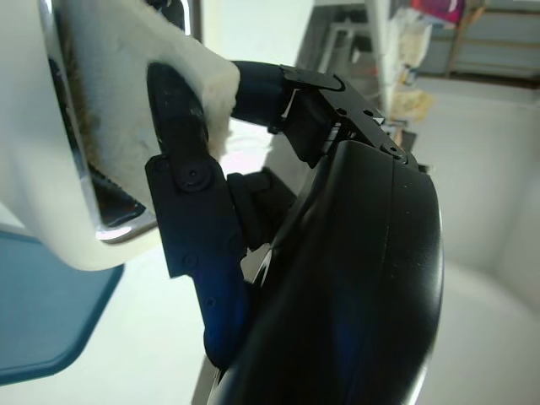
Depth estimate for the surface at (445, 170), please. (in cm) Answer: 379.1 cm or so.
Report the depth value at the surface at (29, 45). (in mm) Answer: Looks like 95 mm.
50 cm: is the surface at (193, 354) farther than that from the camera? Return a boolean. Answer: true
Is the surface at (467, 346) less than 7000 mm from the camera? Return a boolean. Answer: true
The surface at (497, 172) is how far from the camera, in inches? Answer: It's roughly 138.4 in from the lens.
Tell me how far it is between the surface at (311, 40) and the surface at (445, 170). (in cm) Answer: Straight line: 300.5 cm.
